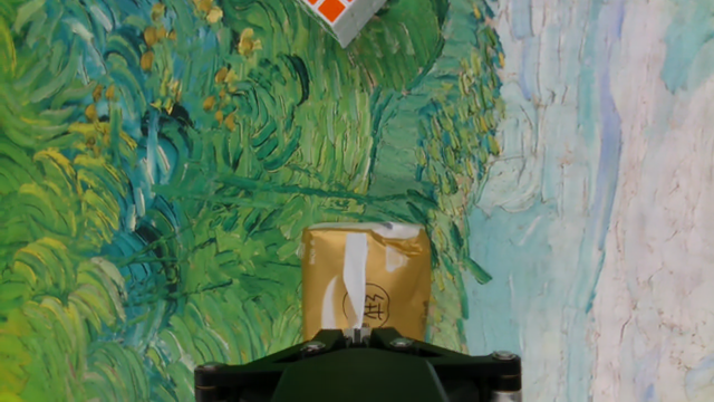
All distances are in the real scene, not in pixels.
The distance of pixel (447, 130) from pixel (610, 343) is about 208 millimeters.
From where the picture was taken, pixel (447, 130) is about 401 millimeters away.
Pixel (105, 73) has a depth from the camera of 436 millimeters.
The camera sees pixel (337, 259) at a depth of 355 millimeters.
